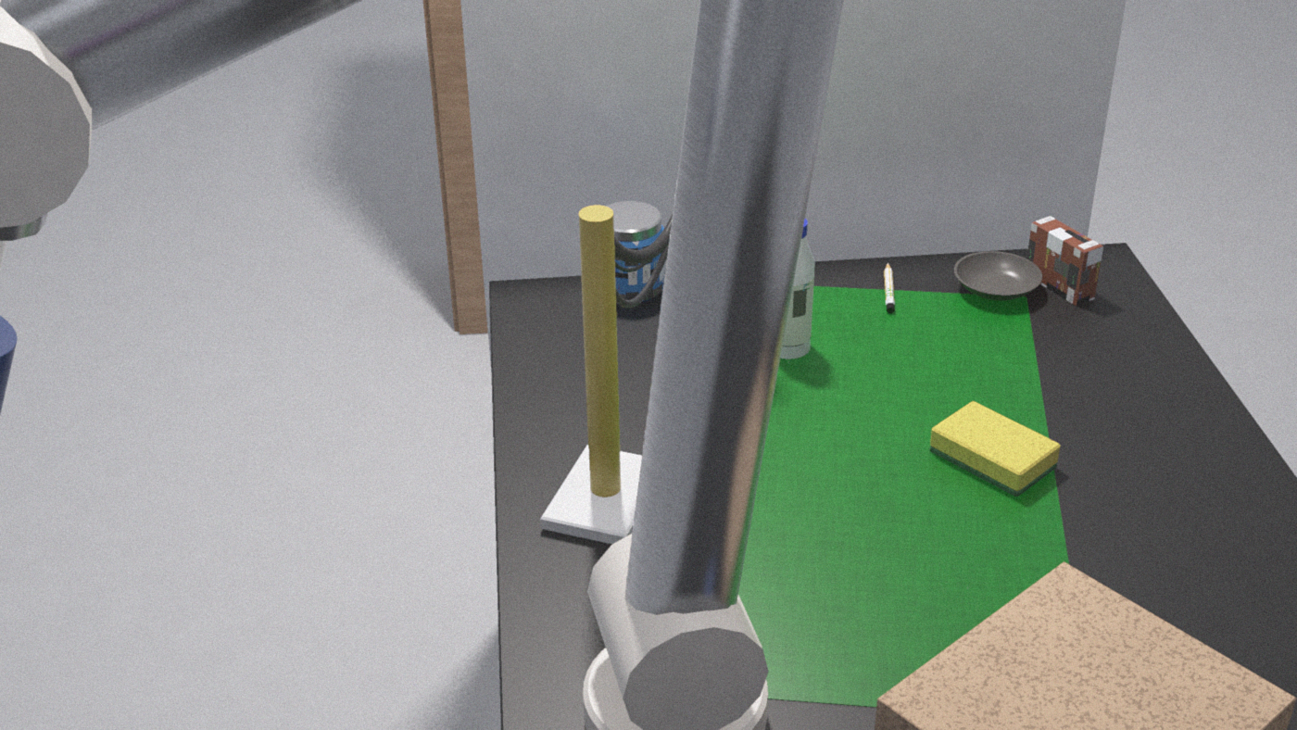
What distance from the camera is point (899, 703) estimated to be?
45.66 inches

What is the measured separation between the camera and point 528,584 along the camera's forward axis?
1.35 meters

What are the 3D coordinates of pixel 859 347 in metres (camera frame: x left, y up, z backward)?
(-0.224, 0.018, -1.656)

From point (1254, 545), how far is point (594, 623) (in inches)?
23.23

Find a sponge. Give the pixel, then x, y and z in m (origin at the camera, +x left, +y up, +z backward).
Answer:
(995, 448), at (-0.324, -0.078, -1.458)

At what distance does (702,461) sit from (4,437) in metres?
1.97

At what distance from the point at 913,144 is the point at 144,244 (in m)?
1.89

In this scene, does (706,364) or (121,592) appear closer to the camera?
(706,364)

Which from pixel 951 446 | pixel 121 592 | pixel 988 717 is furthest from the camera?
pixel 121 592

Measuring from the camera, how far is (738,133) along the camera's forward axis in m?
0.91

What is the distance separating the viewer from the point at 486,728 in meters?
2.08

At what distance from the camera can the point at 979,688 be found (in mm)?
1171

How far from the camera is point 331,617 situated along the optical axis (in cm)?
226.6

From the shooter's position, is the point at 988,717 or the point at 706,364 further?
the point at 988,717

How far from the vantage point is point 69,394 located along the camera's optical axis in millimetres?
2754

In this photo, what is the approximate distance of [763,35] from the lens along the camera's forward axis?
0.88 meters

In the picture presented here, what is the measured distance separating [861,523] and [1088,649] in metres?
0.27

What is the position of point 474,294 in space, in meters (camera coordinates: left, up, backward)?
(0.318, 0.130, -2.852)

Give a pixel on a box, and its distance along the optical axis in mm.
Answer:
[1065, 259], 1713 mm
